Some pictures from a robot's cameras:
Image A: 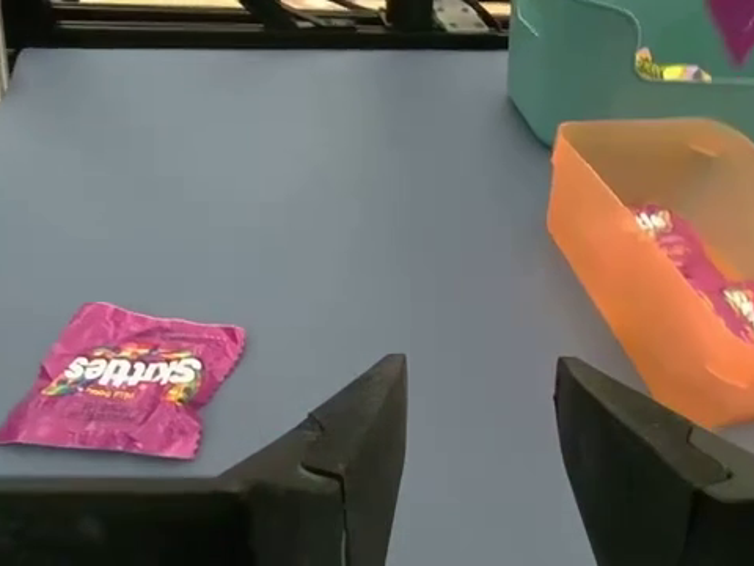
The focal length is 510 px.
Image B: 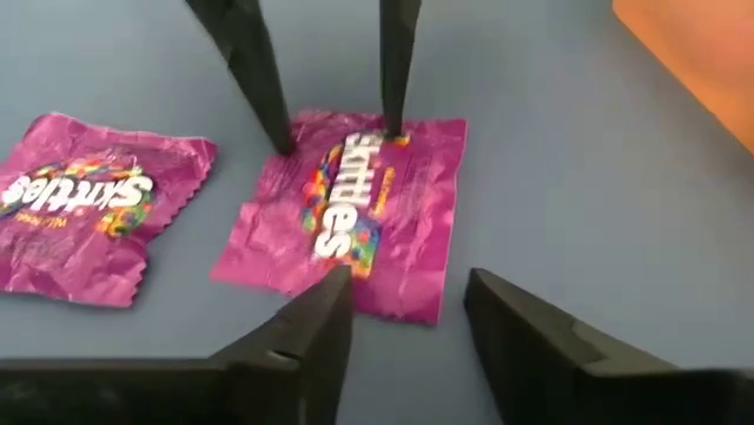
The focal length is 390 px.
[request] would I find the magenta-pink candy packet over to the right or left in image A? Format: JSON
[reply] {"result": "left"}
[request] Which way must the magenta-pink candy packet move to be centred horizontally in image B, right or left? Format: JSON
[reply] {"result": "right"}
